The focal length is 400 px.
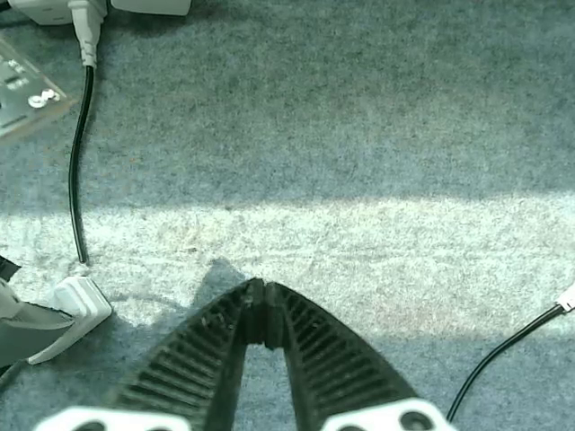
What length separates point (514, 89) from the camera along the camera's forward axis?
278 mm

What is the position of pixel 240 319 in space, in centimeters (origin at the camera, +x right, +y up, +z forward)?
(-1.6, -2.9, 11.2)

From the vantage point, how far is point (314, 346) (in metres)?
0.102

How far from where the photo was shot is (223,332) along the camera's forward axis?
105 millimetres

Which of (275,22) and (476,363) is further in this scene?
(275,22)

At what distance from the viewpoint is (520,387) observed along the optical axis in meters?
0.250

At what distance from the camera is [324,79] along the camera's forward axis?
277 millimetres

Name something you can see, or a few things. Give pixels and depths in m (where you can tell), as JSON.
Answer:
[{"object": "small circuit board", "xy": [27, 90]}, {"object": "thin black lead", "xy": [75, 162], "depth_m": 0.262}, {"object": "white fittings", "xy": [91, 12]}]

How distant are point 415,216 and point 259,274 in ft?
0.353

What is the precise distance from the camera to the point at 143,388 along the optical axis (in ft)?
0.279

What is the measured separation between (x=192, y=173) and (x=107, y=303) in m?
0.095

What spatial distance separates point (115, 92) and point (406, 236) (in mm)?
215

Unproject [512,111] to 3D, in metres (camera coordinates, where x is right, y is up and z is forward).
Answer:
(0.146, 0.071, 0.276)

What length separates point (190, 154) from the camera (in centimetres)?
26.7

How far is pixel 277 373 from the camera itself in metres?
0.248

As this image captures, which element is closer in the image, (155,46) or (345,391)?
(345,391)

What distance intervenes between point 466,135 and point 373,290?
12.2 centimetres
